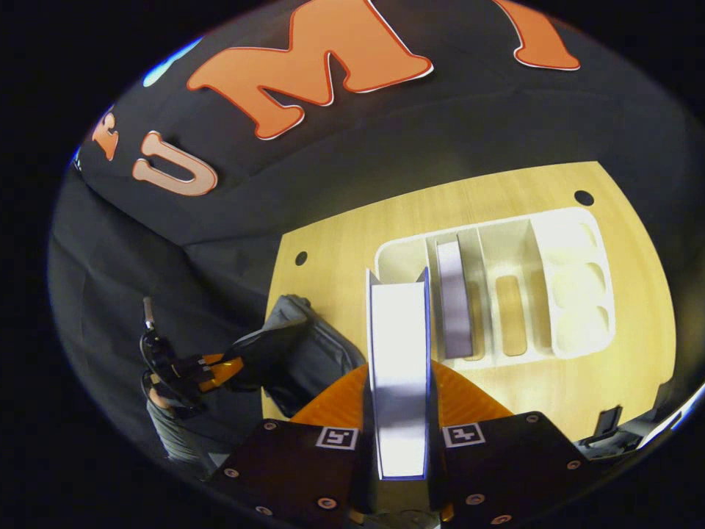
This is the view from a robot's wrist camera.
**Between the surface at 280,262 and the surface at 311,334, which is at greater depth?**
surface at 280,262

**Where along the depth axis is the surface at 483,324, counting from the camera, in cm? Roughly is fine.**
37

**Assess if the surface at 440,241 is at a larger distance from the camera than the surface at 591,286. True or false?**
true

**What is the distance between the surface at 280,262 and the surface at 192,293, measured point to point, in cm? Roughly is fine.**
51

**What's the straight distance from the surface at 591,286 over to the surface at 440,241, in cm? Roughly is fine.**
24

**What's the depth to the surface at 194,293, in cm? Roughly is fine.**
92

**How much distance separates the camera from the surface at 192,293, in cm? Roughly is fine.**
91

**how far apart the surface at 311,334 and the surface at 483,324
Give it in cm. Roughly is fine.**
42

